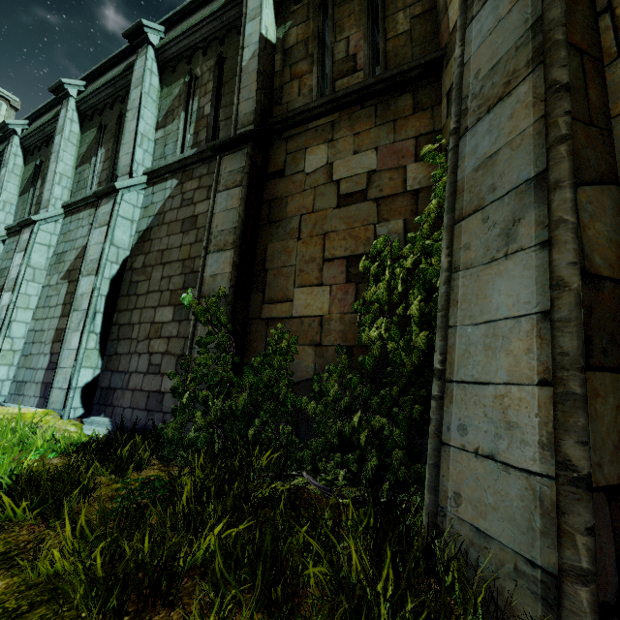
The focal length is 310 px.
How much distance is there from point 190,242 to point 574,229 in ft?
19.6

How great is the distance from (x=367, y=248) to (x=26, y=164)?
550 inches

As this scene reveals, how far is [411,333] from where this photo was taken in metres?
3.48

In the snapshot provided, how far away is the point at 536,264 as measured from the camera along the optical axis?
5.56ft

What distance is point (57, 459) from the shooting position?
3.99m

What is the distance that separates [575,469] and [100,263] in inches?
303

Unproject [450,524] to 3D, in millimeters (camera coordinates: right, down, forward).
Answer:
(839, 1278, 1846)

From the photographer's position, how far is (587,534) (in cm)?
124

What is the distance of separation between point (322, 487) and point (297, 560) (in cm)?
103

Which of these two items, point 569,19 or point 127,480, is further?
point 127,480

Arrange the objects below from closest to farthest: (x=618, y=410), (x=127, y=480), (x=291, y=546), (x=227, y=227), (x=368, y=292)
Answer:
(x=618, y=410), (x=291, y=546), (x=127, y=480), (x=368, y=292), (x=227, y=227)

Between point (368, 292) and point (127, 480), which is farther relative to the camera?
point (368, 292)

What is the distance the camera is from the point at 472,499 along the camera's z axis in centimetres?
177

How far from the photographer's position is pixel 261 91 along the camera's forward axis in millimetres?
5762

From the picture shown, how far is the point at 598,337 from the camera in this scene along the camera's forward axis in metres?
1.64

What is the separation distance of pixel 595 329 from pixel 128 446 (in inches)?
186

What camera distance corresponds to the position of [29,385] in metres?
7.42

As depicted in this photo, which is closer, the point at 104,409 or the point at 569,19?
the point at 569,19

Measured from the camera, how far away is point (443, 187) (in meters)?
3.85

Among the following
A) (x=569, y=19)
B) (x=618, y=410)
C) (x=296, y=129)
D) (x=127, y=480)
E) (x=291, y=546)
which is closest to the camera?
(x=618, y=410)

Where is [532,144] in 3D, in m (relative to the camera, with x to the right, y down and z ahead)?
(1.35, -1.00, 1.88)

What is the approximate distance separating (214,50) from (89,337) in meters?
7.11

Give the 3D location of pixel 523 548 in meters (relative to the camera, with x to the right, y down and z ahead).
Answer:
(1.01, 1.12, 1.46)
